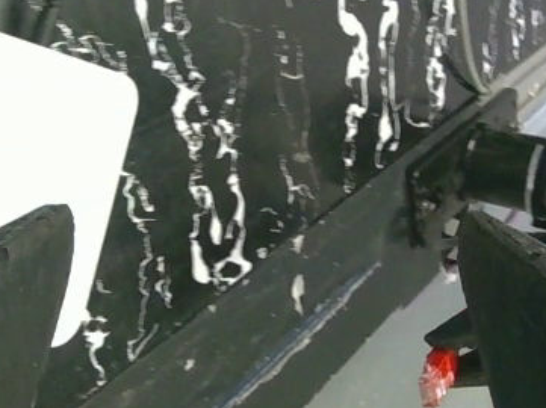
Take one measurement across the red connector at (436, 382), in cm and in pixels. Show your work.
True size ≈ 2.4 cm
Edge pixels: (429, 407), (446, 349)
Size in pixels = sqrt((446 - 429)^2 + (407 - 349)^2) = 60 px
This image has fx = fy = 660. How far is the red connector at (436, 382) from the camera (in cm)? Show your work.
Distance from the camera = focal length * true size / size in pixels = 660 * 2.4 / 60 = 26.4 cm
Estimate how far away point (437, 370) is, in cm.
26.5
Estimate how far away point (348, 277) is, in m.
0.444
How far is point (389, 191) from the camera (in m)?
0.467
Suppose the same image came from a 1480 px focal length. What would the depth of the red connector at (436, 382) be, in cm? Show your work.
Distance from the camera = focal length * true size / size in pixels = 1480 * 2.4 / 60 = 59.2 cm
